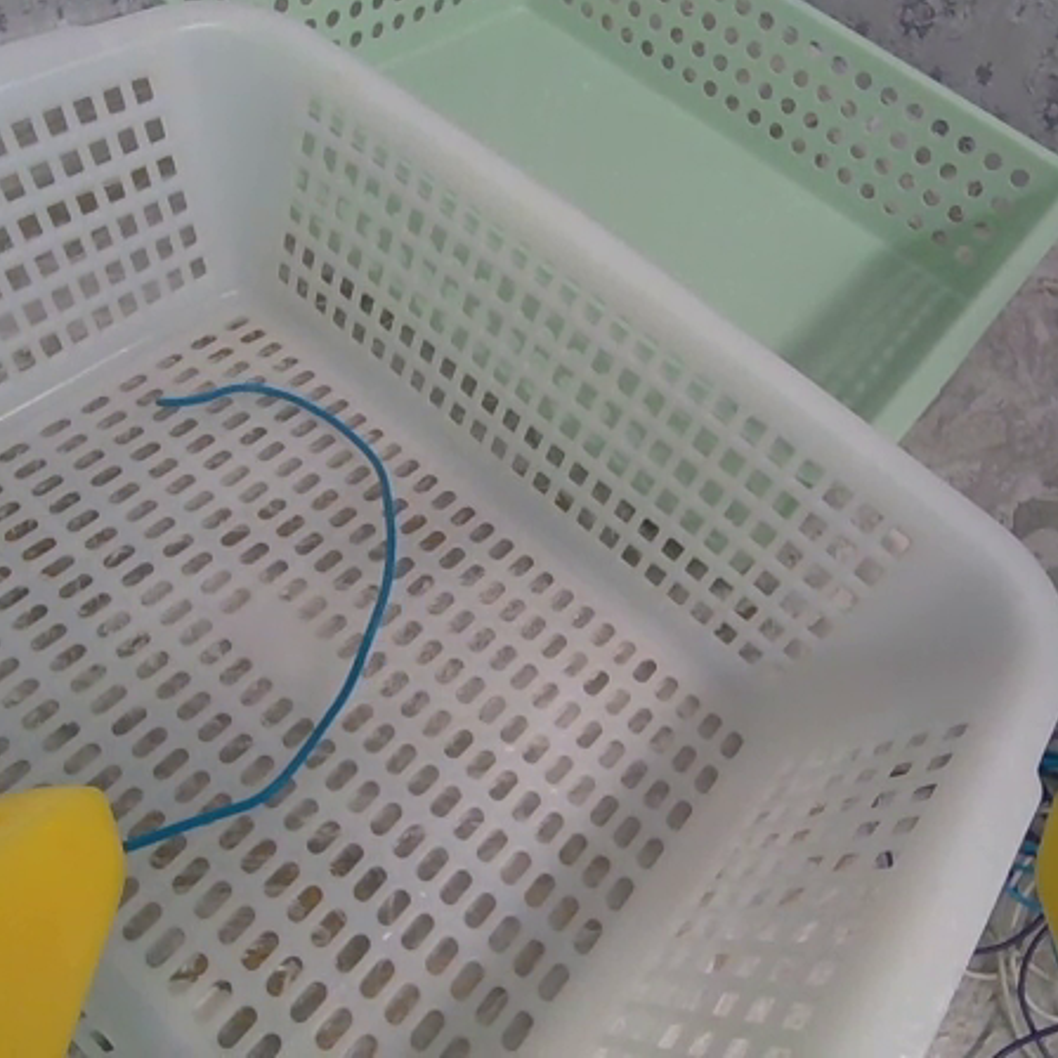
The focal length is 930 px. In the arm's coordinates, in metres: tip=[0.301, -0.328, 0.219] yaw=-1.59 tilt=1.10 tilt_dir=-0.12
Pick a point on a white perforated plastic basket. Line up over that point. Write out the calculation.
White perforated plastic basket: pixel (622, 315)
Going straight down, the gripper lands at: (428, 1050)
Error right in the picture ~ 0.033 m
Error up in the picture ~ 0.187 m
Picture right, in the arm's axes = (cos(yaw), sin(yaw)) = (cos(-1.59), sin(-1.59)) = (-0.019, -1.000)
Picture up, in the arm's axes = (-sin(yaw), cos(yaw)) = (1.000, -0.019)
Move = error right * picture right + error up * picture up = 0.033 * (-0.019, -1.000) + 0.187 * (1.000, -0.019) = (0.186, -0.037) m
Goal = tip + move = (0.301, -0.328) + (0.186, -0.037) = (0.487, -0.365) m
Length of the move = sqrt(0.186**2 + (-0.037)**2) = 0.190 m
Lined up before moving (within 0.02 m)? 0.190 >= 0.02, so no
